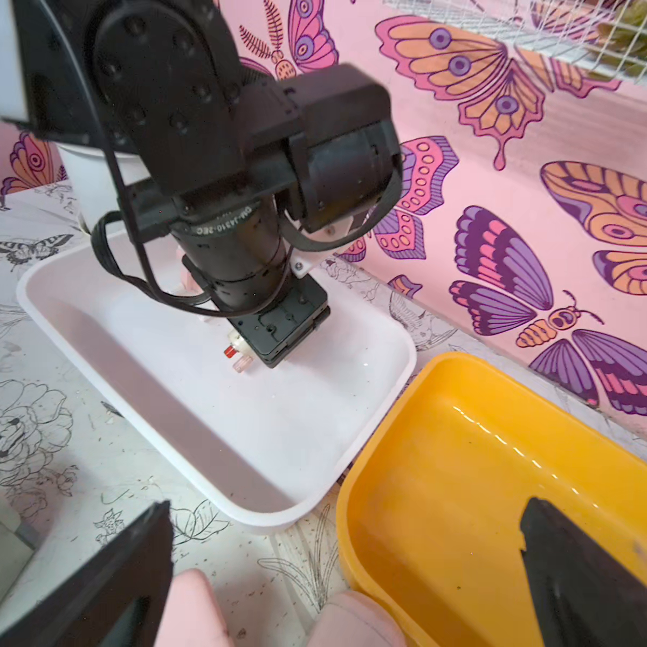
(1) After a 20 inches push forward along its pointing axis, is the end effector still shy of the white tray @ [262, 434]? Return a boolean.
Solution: False
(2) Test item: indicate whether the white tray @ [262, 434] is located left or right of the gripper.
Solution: Left
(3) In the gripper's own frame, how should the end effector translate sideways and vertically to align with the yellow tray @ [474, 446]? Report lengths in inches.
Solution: Right: 5.3 inches and down: 8.2 inches
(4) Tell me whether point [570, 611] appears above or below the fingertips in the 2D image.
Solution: Below
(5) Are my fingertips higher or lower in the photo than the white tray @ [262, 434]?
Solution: Lower
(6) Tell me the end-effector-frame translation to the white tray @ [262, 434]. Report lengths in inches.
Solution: Left: 3.5 inches, down: 6.8 inches and forward: 8.4 inches
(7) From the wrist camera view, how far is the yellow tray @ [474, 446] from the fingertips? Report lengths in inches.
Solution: 13.5 inches
